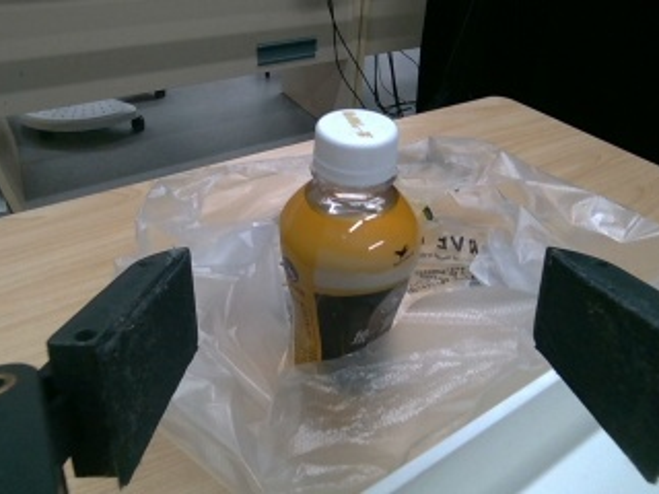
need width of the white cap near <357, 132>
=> ~2.7 cm.
